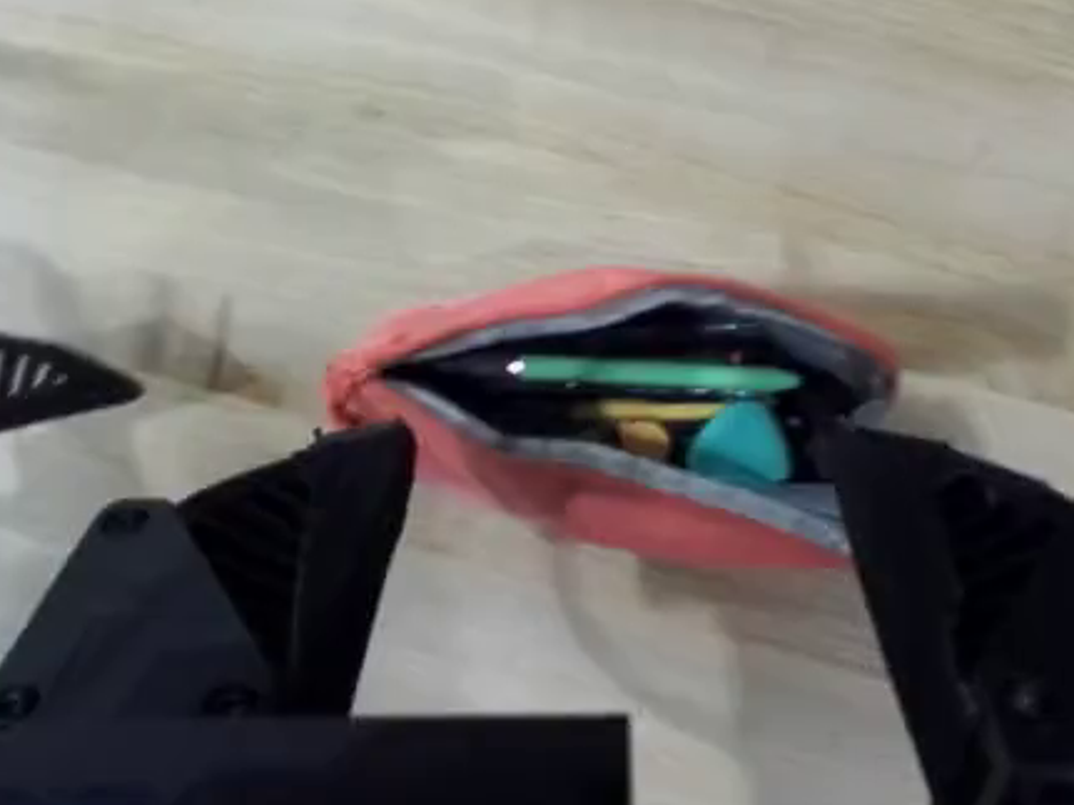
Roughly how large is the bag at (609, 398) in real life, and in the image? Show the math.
Physical size ≈ 18.0 cm
Opposite edges: (369, 338), (807, 448)
Apparent size = sqrt((807 - 369)^2 + (448 - 338)^2) = 452 px
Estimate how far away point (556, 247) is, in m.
0.415
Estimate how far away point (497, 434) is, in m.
0.325
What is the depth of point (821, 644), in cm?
40.5
